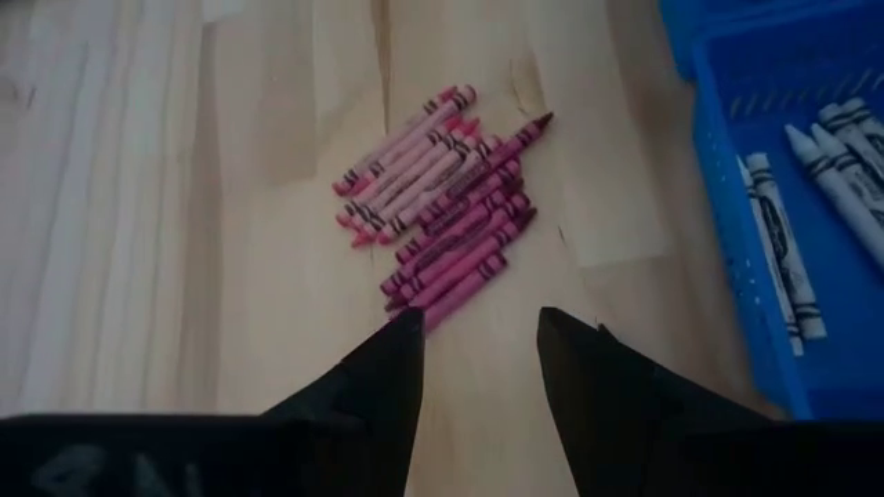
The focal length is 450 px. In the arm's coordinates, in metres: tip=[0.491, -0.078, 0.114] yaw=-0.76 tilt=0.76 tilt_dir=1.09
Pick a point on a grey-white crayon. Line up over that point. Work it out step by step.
Grey-white crayon: at (790, 262)
Going straight down, the gripper lands at: (528, 376)
Gap right in the image ~ 0.113 m
Gap up in the image ~ 0.041 m
Image right, in the arm's axes = (cos(yaw), sin(yaw)) = (cos(-0.76), sin(-0.76)) = (0.725, -0.689)
Image up, in the arm's axes = (-sin(yaw), cos(yaw)) = (0.689, 0.725)
Move = gap right * image right + gap up * image up = 0.113 * (0.725, -0.689) + 0.041 * (0.689, 0.725) = (0.110, -0.048) m
Target = tip + move = (0.491, -0.078) + (0.110, -0.048) = (0.601, -0.126) m
Length of the move = sqrt(0.110**2 + (-0.048)**2) = 0.120 m
Lined up before moving (within 0.02 m)? 0.120 >= 0.02, so no
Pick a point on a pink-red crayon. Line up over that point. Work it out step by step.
Pink-red crayon: at (341, 185)
Going straight down, the gripper lands at: (528, 376)
Gap right in the image ~ -0.096 m
Gap up in the image ~ 0.107 m
Image right, in the arm's axes = (cos(yaw), sin(yaw)) = (cos(-0.76), sin(-0.76)) = (0.725, -0.689)
Image up, in the arm's axes = (-sin(yaw), cos(yaw)) = (0.689, 0.725)
Move = gap right * image right + gap up * image up = -0.096 * (0.725, -0.689) + 0.107 * (0.689, 0.725) = (0.004, 0.144) m
Target = tip + move = (0.491, -0.078) + (0.004, 0.144) = (0.495, 0.066) m
Length of the move = sqrt(0.004**2 + 0.144**2) = 0.144 m
Lined up before moving (within 0.02 m)? 0.144 >= 0.02, so no
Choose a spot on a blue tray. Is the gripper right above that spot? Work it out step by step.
Blue tray: at (783, 64)
Going straight down, the gripper lands at: (528, 376)
Gap right in the image ~ 0.118 m
Gap up in the image ~ 0.117 m
Image right, in the arm's axes = (cos(yaw), sin(yaw)) = (cos(-0.76), sin(-0.76)) = (0.725, -0.689)
Image up, in the arm's axes = (-sin(yaw), cos(yaw)) = (0.689, 0.725)
Move = gap right * image right + gap up * image up = 0.118 * (0.725, -0.689) + 0.117 * (0.689, 0.725) = (0.166, 0.004) m
Target = tip + move = (0.491, -0.078) + (0.166, 0.004) = (0.657, -0.074) m
Length of the move = sqrt(0.166**2 + 0.004**2) = 0.166 m
Lined up (within 0.02 m)? 0.166 >= 0.02, so no
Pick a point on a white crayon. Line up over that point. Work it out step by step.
White crayon: at (863, 220)
Going straight down, the gripper lands at: (528, 376)
Gap right in the image ~ 0.142 m
Gap up in the image ~ 0.057 m
Image right, in the arm's axes = (cos(yaw), sin(yaw)) = (cos(-0.76), sin(-0.76)) = (0.725, -0.689)
Image up, in the arm's axes = (-sin(yaw), cos(yaw)) = (0.689, 0.725)
Move = gap right * image right + gap up * image up = 0.142 * (0.725, -0.689) + 0.057 * (0.689, 0.725) = (0.142, -0.057) m
Target = tip + move = (0.491, -0.078) + (0.142, -0.057) = (0.633, -0.135) m
Length of the move = sqrt(0.142**2 + (-0.057)**2) = 0.153 m
Lined up before moving (within 0.02 m)? 0.153 >= 0.02, so no
